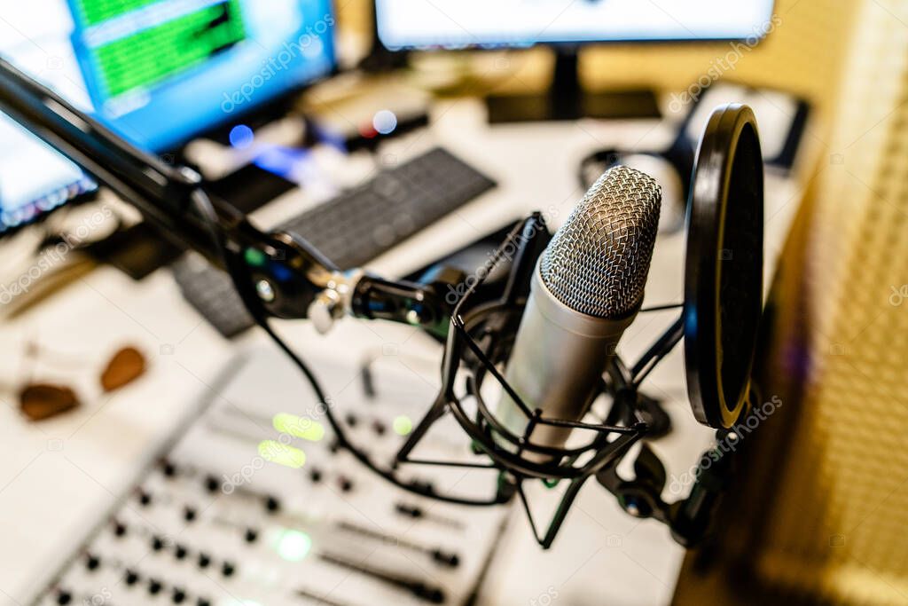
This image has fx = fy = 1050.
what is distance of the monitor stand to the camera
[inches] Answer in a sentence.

The estimated depth of the monitor stand from the camera is 53.4 inches.

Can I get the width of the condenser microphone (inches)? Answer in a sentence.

To fit around the condenser microphone, the fingers should spread 2.3 inches.

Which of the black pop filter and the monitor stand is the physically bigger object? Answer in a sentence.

The larger object between the black pop filter and the monitor stand turns out to be the monitor stand.

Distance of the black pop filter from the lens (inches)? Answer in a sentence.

The distance from the camera to the black pop filter is 21.8 inches.

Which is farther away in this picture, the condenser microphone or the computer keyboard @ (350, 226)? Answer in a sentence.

Seen from the camera, of the condenser microphone and the computer keyboard @ (350, 226) the further one is the computer keyboard.

